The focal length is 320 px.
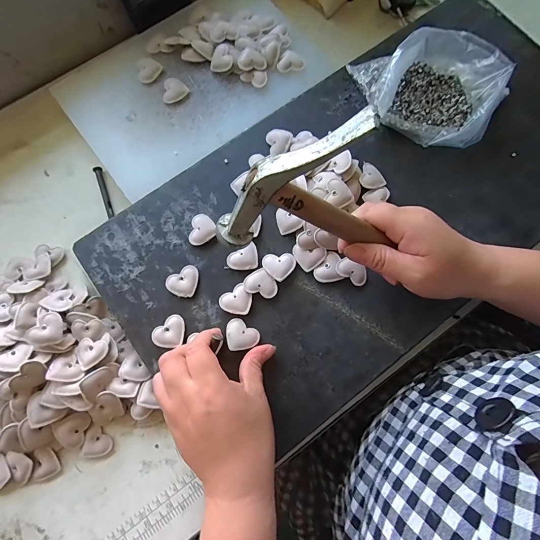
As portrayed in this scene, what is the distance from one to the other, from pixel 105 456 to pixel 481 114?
51.1 cm

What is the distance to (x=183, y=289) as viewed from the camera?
12.76 inches

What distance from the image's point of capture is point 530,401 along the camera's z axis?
0.616 feet

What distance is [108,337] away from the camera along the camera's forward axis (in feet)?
1.07

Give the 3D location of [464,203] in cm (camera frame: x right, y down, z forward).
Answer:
(21.3, -7.3, 34.9)

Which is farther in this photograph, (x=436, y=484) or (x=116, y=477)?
(x=116, y=477)

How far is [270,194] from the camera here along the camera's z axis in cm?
21.7

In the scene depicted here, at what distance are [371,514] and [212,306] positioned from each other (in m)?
0.21

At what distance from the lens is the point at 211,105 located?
380mm

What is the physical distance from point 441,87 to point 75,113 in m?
0.43

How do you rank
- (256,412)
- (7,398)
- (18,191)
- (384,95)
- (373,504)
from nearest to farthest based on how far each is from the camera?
(373,504) → (256,412) → (7,398) → (384,95) → (18,191)

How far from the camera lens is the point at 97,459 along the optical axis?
318 millimetres

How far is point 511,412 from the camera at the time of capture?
187mm

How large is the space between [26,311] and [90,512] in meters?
0.21

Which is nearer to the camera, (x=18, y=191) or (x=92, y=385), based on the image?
(x=92, y=385)

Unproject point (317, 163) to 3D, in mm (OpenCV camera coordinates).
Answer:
(29, -65, 194)

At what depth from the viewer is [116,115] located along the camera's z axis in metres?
0.38

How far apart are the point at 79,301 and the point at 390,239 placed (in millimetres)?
316

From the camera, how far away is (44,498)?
0.31 metres

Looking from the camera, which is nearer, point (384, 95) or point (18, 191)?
point (384, 95)

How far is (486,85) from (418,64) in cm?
7.5

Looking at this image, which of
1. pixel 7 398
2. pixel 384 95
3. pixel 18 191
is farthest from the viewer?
pixel 18 191

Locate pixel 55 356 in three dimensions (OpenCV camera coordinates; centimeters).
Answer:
(-21.2, 8.5, 31.4)
